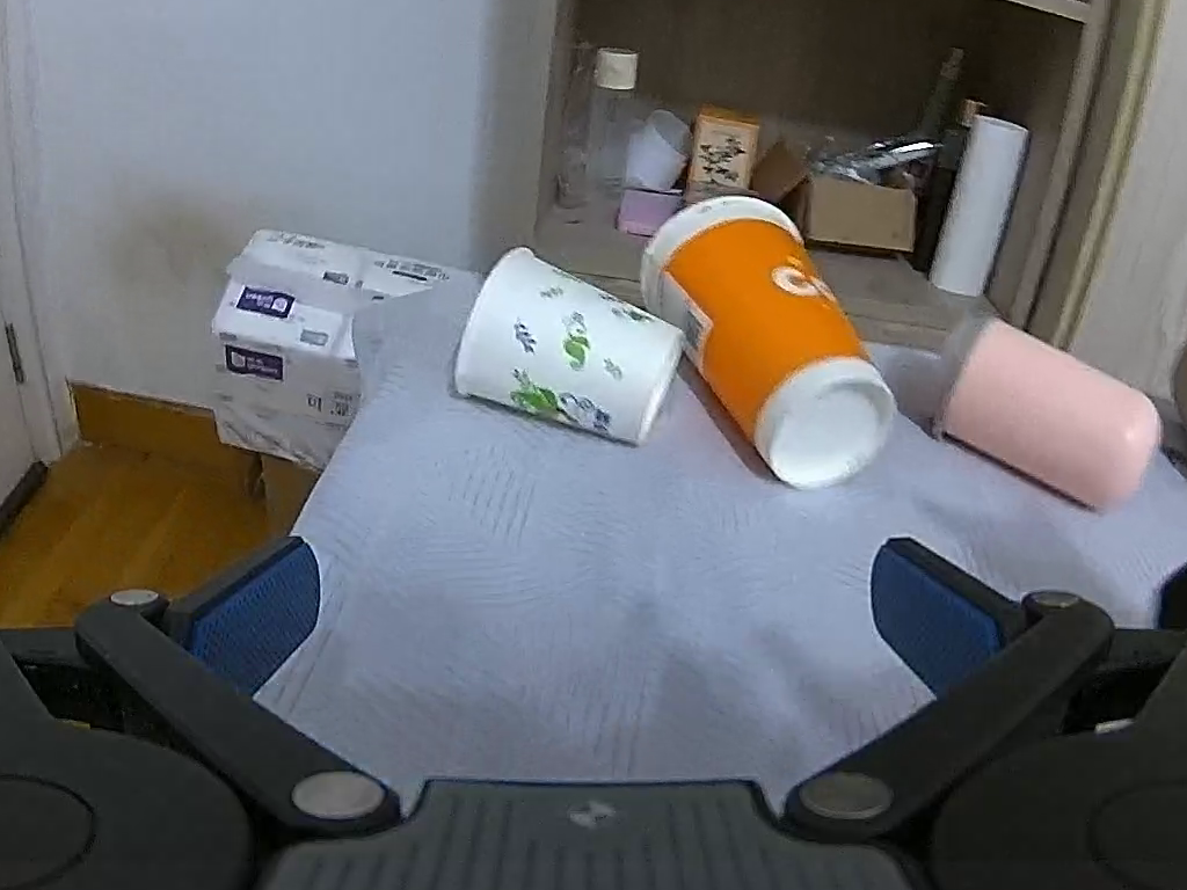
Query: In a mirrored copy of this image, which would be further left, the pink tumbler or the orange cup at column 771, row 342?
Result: the pink tumbler
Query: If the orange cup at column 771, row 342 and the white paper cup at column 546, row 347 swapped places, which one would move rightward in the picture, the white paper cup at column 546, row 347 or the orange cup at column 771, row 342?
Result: the white paper cup
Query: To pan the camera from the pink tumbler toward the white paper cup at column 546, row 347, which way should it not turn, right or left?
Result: right
